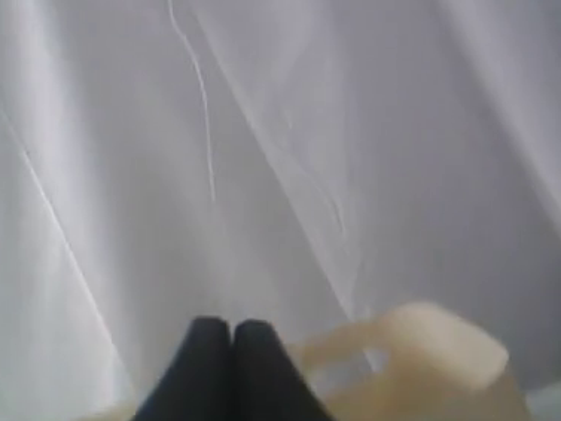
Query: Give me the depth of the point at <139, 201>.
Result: Around 0.755 meters
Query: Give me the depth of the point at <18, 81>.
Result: Around 0.729 meters
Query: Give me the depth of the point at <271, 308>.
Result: Around 0.785 meters
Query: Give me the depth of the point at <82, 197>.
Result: Around 0.746 meters
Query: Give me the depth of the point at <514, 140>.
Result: Around 0.763 meters
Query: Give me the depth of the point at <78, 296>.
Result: Around 0.755 meters
